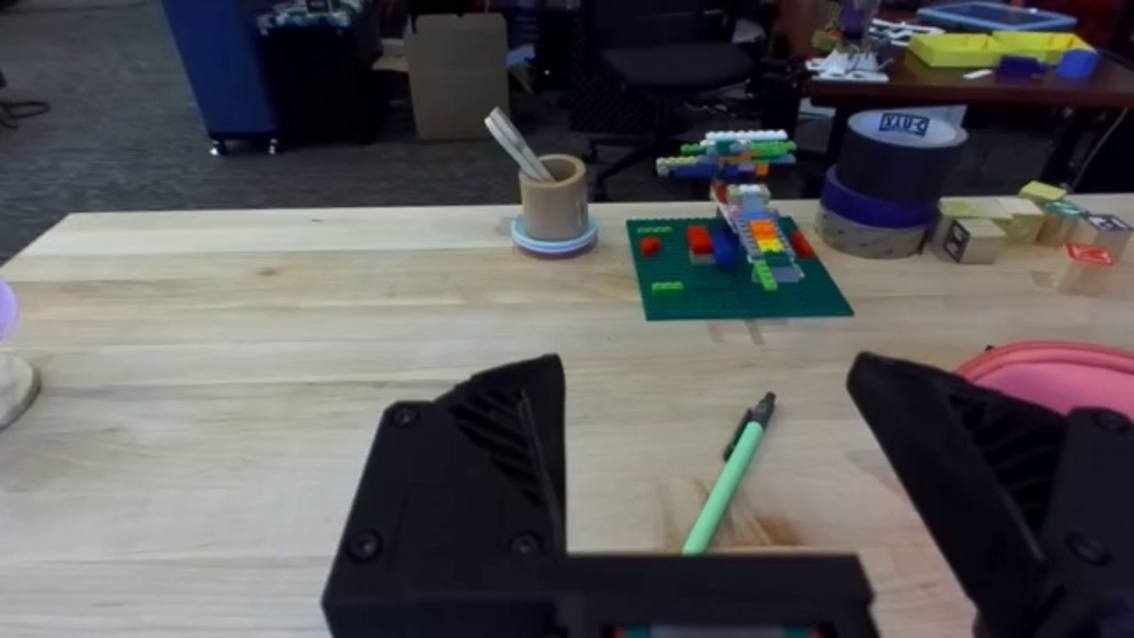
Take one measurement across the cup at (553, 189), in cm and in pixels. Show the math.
Actual size ≈ 7.8 cm
Endpoints: (553, 155), (553, 240)
Apparent size = 240 − 155 = 85 px
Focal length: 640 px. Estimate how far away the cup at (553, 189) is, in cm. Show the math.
Distance = focal length × actual size ÷ apparent size = 640 × 7.8 ÷ 85 = 58.7 cm
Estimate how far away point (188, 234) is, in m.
0.62
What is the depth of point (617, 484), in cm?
36.9
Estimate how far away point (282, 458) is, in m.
0.39
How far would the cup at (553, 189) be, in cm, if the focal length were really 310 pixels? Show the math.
Distance = focal length × actual size ÷ apparent size = 310 × 7.8 ÷ 85 = 28.4 cm
